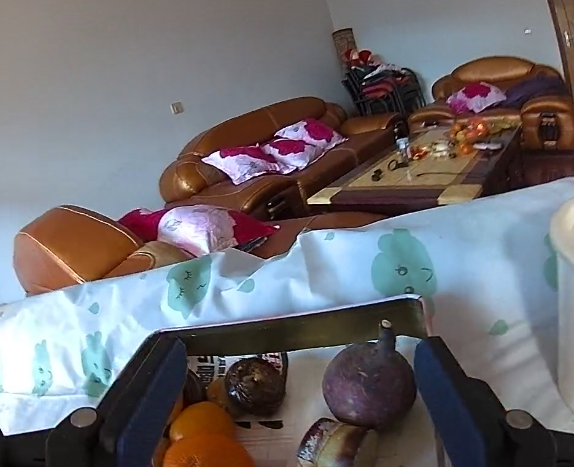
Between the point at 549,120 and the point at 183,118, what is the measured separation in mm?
2985

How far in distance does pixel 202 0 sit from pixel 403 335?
11.701ft

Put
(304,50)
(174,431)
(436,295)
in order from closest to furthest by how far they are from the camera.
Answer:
1. (174,431)
2. (436,295)
3. (304,50)

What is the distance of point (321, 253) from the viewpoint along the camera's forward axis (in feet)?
0.929

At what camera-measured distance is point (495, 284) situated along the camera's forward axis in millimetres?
221

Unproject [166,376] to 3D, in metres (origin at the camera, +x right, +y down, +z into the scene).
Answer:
(-0.034, 0.040, 0.096)

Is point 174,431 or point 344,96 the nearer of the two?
point 174,431

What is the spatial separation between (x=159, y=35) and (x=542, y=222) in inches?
124.55

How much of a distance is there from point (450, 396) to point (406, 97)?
4198 mm

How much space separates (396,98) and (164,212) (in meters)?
3.023

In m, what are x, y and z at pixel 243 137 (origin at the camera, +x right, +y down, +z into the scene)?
(-0.348, -0.758, 2.923)

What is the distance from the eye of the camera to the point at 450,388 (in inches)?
3.27

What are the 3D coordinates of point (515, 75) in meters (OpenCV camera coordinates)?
(2.189, -1.540, 2.929)

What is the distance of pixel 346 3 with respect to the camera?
13.125 feet

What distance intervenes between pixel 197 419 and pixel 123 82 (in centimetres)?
284.5

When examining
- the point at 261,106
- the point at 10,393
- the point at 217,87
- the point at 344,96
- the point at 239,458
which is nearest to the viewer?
the point at 239,458

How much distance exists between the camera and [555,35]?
2.773 m

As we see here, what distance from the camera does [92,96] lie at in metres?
2.309

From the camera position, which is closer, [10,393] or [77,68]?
[10,393]

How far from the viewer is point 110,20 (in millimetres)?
2341

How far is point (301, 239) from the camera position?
0.974 ft

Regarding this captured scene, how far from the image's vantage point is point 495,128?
188.3 centimetres

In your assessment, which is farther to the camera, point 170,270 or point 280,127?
point 280,127
